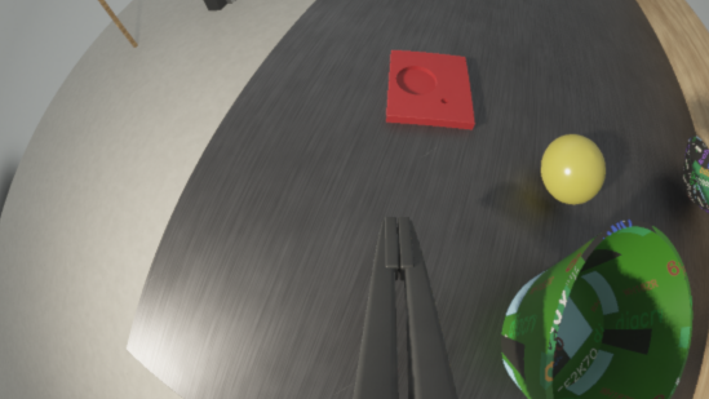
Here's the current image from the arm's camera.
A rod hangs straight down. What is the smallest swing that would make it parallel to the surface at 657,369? 10°.
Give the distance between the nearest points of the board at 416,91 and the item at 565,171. 65 millimeters.
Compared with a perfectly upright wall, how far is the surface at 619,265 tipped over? 10°.
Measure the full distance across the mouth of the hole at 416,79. 38 millimeters.
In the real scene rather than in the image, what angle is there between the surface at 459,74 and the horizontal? 0°.
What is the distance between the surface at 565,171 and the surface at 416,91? 146 millimeters.
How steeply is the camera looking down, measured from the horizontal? 70°.
